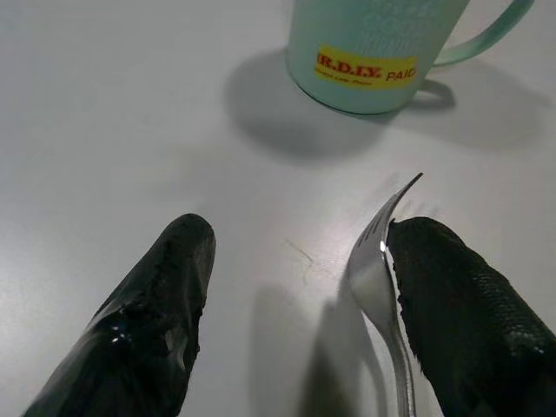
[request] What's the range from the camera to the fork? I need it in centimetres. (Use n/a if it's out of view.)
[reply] 11.6 cm
